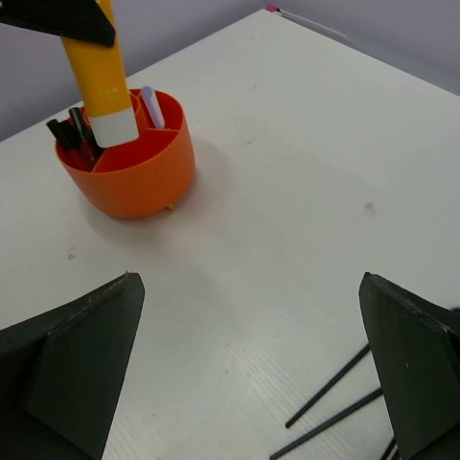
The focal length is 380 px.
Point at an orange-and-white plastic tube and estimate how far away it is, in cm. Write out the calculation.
Location: (99, 72)
Opposite edges: (91, 44), (116, 144)
Size in pixels = √((116 - 91)² + (144 - 44)²) = 103 px
Physical size ≈ 7.7 cm
Distance from the camera = focal length × physical size / size in pixels = 380 × 7.7 / 103 = 28.4 cm
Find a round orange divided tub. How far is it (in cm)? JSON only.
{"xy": [142, 181], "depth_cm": 40.1}
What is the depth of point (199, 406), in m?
0.33
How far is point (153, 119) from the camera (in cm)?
45.6
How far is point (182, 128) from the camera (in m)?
0.42
